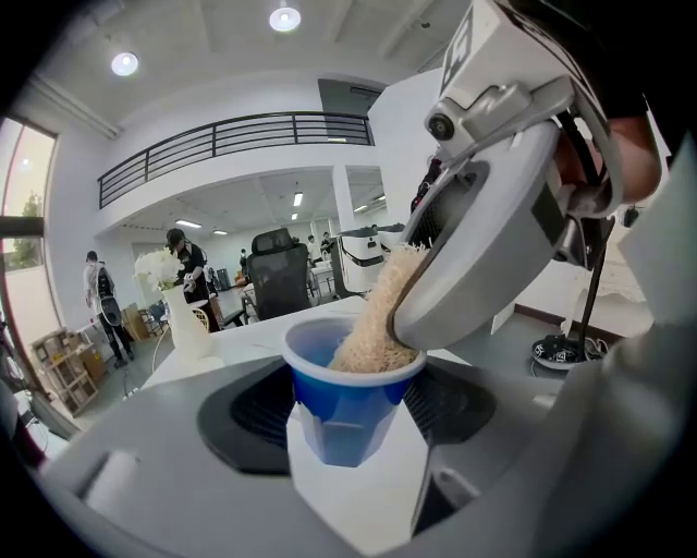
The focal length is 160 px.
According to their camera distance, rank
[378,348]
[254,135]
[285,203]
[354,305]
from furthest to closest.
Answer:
1. [285,203]
2. [254,135]
3. [354,305]
4. [378,348]

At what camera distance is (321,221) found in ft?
14.934

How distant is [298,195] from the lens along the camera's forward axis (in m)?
3.804

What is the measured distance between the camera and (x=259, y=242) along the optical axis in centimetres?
119.6

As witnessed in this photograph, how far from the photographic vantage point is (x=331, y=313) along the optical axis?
0.525 metres

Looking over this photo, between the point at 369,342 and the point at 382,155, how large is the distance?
357.9cm

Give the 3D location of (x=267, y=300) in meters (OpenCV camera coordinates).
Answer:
(-0.605, 0.192, 1.178)

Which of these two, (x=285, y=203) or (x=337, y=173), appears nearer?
(x=337, y=173)

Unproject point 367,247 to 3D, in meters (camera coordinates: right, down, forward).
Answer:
(0.272, -0.353, 2.089)

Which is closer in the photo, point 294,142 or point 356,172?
point 294,142

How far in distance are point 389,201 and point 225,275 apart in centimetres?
493.2

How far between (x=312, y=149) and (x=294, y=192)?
5.492 feet

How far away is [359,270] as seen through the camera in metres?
2.093

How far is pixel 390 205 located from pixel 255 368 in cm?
328.8

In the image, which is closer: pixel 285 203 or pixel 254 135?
pixel 254 135

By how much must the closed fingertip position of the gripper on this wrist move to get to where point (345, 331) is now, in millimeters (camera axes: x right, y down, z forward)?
(-8, -16, -4)

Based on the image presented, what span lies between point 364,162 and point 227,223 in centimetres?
412.7

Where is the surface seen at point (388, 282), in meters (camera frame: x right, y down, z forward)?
(0.017, 0.003, 0.067)

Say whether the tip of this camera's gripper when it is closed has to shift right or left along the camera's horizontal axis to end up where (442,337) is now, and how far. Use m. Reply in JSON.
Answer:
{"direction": "right", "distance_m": 0.027}

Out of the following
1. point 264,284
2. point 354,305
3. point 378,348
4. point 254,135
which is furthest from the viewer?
point 254,135

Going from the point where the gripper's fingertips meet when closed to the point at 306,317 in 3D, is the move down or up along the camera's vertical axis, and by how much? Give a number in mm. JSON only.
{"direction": "down", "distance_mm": 88}

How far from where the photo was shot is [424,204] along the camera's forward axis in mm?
94

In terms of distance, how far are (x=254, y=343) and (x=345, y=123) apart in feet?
13.227

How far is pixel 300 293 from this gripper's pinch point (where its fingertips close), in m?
1.132

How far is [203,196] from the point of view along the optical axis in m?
2.620

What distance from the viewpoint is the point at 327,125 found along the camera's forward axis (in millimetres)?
2567

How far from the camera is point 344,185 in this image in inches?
108.45
